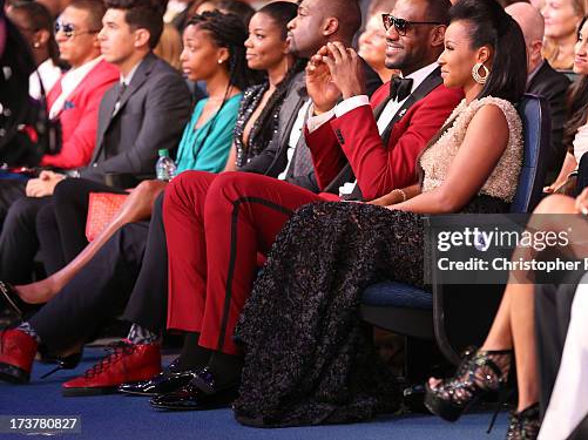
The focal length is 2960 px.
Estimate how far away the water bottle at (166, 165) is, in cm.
1318.0
